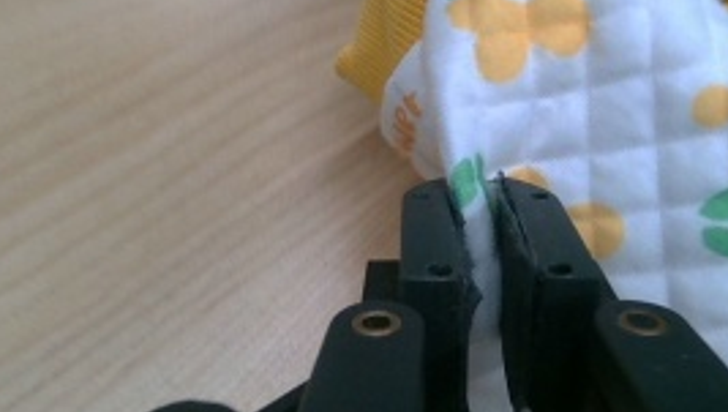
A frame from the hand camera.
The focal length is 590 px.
In this photo, of the quilted garment near 710,143 and the surface at 274,208, the more distant one is the surface at 274,208.
The camera is separated from the surface at 96,293 by 15.3 cm.
The surface at 399,189 appears at a camera distance of 17.8 cm.
The surface at 342,17 is at a depth of 20.9 cm.
